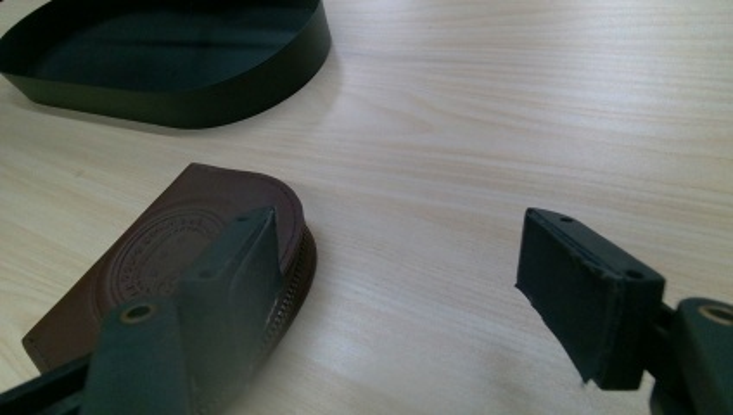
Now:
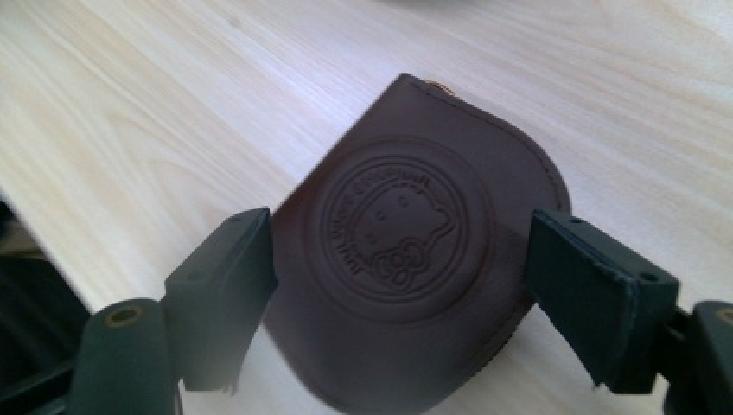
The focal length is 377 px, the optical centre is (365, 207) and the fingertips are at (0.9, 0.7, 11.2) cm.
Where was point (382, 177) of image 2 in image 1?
[167, 227]
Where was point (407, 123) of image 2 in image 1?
[189, 191]
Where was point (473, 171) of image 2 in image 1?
[234, 206]
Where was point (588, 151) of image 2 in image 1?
[339, 190]
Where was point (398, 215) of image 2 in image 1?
[177, 250]
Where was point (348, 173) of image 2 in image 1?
[138, 233]
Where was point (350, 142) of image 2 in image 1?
[144, 213]
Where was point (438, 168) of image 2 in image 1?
[208, 211]
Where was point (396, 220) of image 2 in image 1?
[176, 254]
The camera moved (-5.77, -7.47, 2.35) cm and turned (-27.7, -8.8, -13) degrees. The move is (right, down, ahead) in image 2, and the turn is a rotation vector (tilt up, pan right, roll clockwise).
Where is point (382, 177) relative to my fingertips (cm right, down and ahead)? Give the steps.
Same point in image 1: (167, 227)
Lens distortion: small
With the camera's turn undone = (167, 227) rotated by (27.7, 8.8, 13) degrees = (239, -3)
Disparity in y = -3 - 177 = -180 px
Pixels from centre = -3 - 207 = -210 px
Depth = (focal length * move down - pixels from centre * move ahead) / disparity = (377 * (-7.47) - (-210) * 2.35) / (-180) = (-2816.19 - (-493.5)) / (-180) = -2322.69 / (-180) = 12.9 cm
Right of the camera = (x - centre x) * depth / focal length = (382 - 365) * 12.9 / 377 = 0.6 cm
Down from the camera = (y - centre y) * depth / focal length = (177 - 207) * 12.9 / 377 = -1.0 cm
From the fingertips = (right, down, depth) - fingertips = (0.6, -1.0, 12.9) - (0.9, 0.7, 11.2) = (-0.3, -1.7, 1.7) cm
Between the fingers? no
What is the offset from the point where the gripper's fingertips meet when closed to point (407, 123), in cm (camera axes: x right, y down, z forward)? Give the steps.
Same point in image 1: (189, 191)
Lens distortion: small
With the camera's turn undone = (189, 191) rotated by (27.7, 8.8, 13) degrees = (263, -43)
Disparity in y = -43 - 123 = -166 px
Pixels from centre = -43 - 207 = -250 px
Depth = (focal length * move down - pixels from centre * move ahead) / disparity = (377 * (-7.47) - (-250) * 2.35) / (-166) = (-2816.19 - (-587.5)) / (-166) = -2228.69 / (-166) = 13.4 cm
Right of the camera = (x - centre x) * depth / focal length = (407 - 365) * 13.4 / 377 = 1.5 cm
Down from the camera = (y - centre y) * depth / focal length = (123 - 207) * 13.4 / 377 = -3.0 cm
From the fingertips = (right, down, depth) - fingertips = (1.5, -3.0, 13.4) - (0.9, 0.7, 11.2) = (0.6, -3.7, 2.2) cm
Between the fingers? no
